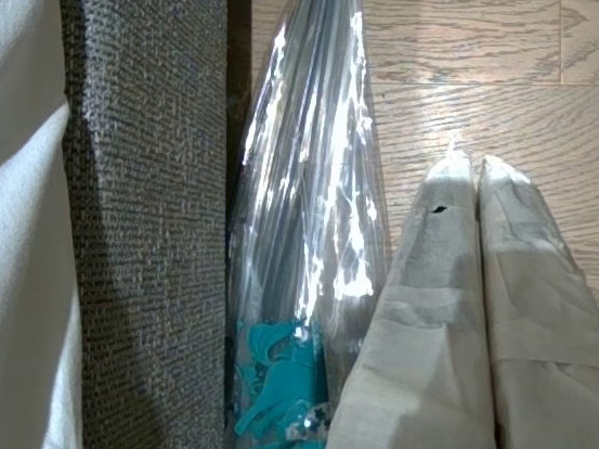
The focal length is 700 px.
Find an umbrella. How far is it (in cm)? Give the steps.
Pixel: (307, 229)
Opposite edges: (239, 184), (380, 187)
Size in the image = √((380 - 239)² + (187 - 184)²) = 141 px
True size ≈ 11.1 cm
Depth = focal length × true size / size in the image = 700 × 11.1 / 141 = 55.1 cm
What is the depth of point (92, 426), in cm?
28.7
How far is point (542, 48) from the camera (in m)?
0.594
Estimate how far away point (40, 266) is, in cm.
24.1
